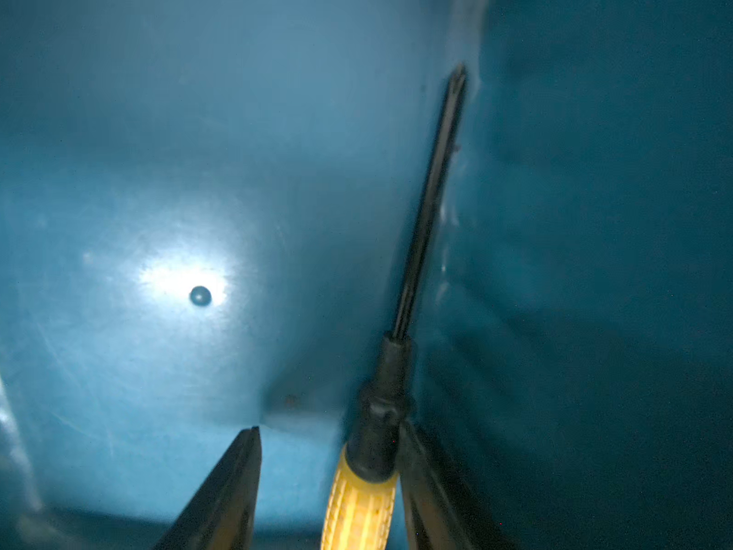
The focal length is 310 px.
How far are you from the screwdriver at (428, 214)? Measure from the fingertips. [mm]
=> 72 millimetres
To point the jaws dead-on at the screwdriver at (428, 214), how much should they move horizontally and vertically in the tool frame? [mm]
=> 29 millimetres to the right, then 62 millimetres up
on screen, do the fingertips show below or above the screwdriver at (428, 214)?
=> below
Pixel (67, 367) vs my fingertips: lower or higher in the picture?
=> higher
